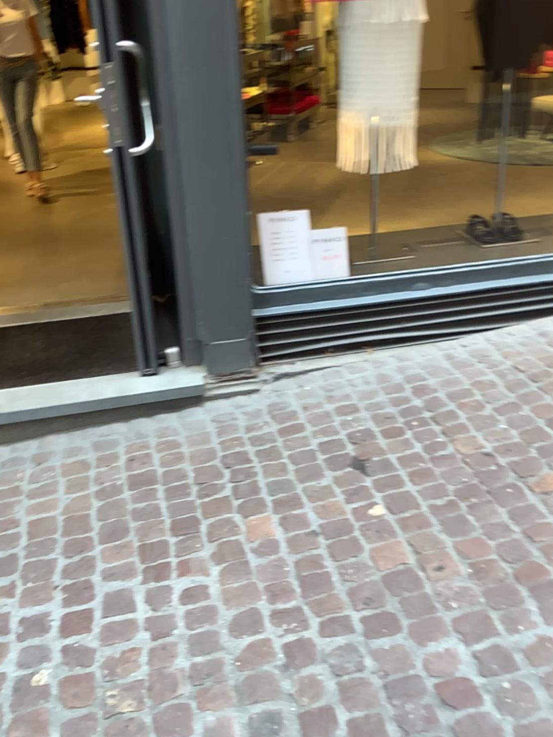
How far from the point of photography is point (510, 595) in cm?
209

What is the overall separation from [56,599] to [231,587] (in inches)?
19.5

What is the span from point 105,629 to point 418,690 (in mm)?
841

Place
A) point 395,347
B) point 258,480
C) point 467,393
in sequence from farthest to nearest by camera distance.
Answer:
point 395,347, point 467,393, point 258,480

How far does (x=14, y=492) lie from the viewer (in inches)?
110

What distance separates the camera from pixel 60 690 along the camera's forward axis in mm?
1996

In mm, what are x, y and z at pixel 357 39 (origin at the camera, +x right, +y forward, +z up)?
(325, 3225, 1319)

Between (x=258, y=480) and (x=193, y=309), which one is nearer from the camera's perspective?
(x=258, y=480)

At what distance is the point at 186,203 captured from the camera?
2990 millimetres

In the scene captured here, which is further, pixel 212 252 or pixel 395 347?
pixel 395 347

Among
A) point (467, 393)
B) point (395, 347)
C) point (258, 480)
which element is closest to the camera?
point (258, 480)

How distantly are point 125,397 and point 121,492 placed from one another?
55cm

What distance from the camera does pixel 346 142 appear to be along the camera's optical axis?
3425mm

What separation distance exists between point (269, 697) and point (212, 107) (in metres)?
1.96

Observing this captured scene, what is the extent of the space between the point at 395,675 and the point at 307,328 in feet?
5.77

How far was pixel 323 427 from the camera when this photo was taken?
9.70 ft

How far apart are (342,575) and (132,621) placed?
58cm

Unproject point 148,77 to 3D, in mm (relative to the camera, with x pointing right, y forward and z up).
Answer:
(-452, 2866, 1027)

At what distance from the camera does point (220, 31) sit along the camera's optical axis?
2773 mm

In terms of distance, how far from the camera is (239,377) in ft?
10.9

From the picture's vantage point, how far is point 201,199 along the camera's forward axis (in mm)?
2986

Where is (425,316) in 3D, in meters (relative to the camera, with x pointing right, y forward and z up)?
(0.66, 3.52, 0.22)
